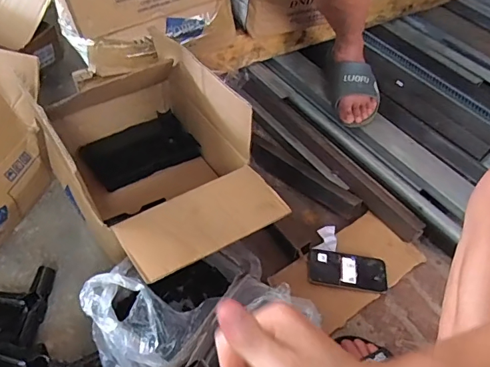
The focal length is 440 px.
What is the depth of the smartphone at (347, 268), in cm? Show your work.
Edge pixels: (307, 265), (386, 277)
Actual size across the view ≈ 15.0 cm
Apparent size = √((386 - 307)² + (277 - 265)²) = 80 px
Depth = focal length · actual size / apparent size = 440 · 15.0 / 80 = 82.5 cm
